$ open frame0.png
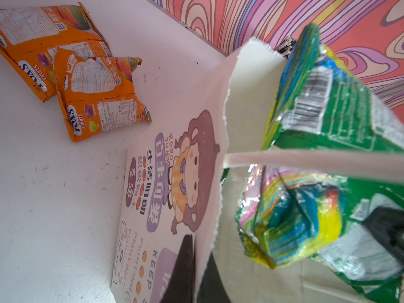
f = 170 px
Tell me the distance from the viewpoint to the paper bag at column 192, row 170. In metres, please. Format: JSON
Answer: {"estimate_m": 0.110}
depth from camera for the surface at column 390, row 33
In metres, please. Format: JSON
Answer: {"estimate_m": 0.524}
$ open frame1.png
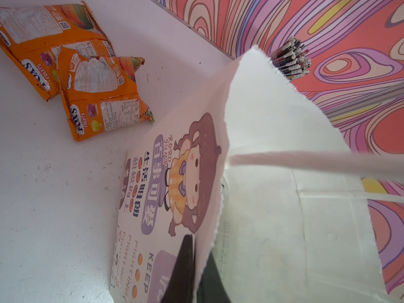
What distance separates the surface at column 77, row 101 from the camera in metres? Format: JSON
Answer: {"estimate_m": 0.240}
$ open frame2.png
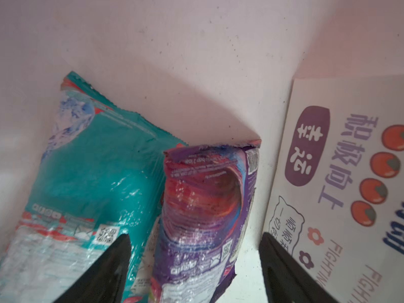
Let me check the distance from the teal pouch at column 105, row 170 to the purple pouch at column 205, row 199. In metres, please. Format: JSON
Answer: {"estimate_m": 0.062}
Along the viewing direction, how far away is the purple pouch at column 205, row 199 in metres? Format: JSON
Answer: {"estimate_m": 0.097}
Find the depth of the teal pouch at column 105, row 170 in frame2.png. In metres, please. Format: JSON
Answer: {"estimate_m": 0.100}
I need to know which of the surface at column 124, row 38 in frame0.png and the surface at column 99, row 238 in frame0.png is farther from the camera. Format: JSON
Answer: {"estimate": "surface at column 124, row 38 in frame0.png"}
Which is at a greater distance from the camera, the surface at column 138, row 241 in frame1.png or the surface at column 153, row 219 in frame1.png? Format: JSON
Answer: {"estimate": "surface at column 138, row 241 in frame1.png"}
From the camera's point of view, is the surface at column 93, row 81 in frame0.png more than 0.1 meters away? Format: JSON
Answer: {"estimate": true}
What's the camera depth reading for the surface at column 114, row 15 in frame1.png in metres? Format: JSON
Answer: {"estimate_m": 0.341}
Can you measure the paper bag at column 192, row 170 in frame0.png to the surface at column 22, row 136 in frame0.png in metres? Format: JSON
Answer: {"estimate_m": 0.271}
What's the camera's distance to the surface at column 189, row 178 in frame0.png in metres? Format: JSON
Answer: {"estimate_m": 0.111}
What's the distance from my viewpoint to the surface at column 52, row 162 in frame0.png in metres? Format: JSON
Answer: {"estimate_m": 0.236}
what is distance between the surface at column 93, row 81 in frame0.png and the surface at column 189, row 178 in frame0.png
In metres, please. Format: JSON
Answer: {"estimate_m": 0.245}
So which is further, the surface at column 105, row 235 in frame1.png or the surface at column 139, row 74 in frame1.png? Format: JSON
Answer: {"estimate": "surface at column 139, row 74 in frame1.png"}
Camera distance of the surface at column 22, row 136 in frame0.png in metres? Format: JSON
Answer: {"estimate_m": 0.222}
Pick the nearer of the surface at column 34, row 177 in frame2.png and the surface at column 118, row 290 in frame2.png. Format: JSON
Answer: {"estimate": "surface at column 118, row 290 in frame2.png"}
